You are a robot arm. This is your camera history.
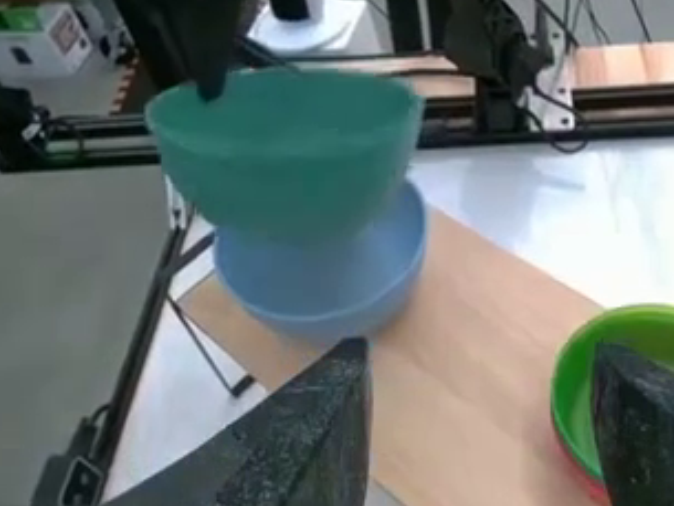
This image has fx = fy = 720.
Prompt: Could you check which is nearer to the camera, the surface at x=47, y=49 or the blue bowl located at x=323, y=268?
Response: The blue bowl located at x=323, y=268

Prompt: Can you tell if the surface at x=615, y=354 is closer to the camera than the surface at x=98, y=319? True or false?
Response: True

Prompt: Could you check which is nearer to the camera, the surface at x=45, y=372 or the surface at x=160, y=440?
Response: The surface at x=160, y=440

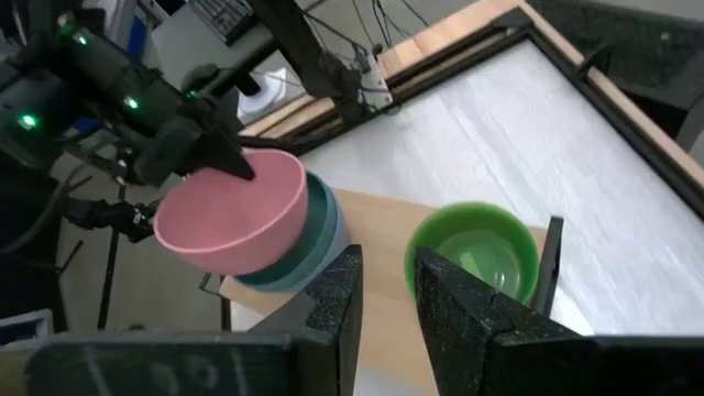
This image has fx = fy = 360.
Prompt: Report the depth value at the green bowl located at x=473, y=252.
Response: 0.362 m

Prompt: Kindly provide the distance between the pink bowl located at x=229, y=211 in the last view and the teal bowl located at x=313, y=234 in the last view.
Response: 0.103 m

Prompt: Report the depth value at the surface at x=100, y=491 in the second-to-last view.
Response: 0.652 m

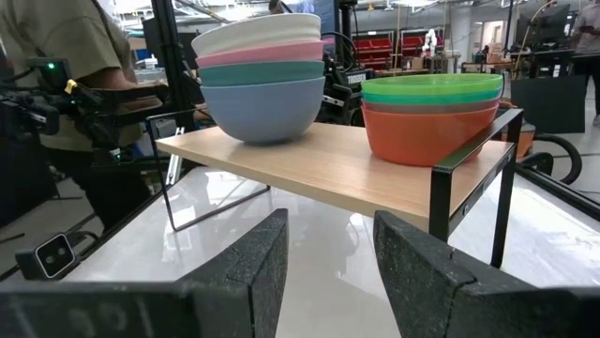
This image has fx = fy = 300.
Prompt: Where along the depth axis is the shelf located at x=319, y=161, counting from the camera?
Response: 0.309 m

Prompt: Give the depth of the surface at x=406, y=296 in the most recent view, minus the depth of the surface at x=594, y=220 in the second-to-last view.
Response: -0.410 m

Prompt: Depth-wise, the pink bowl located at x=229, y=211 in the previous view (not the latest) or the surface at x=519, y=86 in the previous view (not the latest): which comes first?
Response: The pink bowl located at x=229, y=211 in the previous view (not the latest)

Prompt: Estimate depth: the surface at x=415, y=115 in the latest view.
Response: 0.244 m

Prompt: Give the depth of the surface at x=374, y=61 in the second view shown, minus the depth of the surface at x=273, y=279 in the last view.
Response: 0.712 m

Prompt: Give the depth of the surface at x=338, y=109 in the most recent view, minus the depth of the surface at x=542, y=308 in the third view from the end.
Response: 0.128 m

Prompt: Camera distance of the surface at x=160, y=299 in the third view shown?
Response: 0.034 m

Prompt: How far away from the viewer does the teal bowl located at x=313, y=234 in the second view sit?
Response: 0.386 m

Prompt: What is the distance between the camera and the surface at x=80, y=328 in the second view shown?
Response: 2.291 m

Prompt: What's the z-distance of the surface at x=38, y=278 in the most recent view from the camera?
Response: 0.371 m

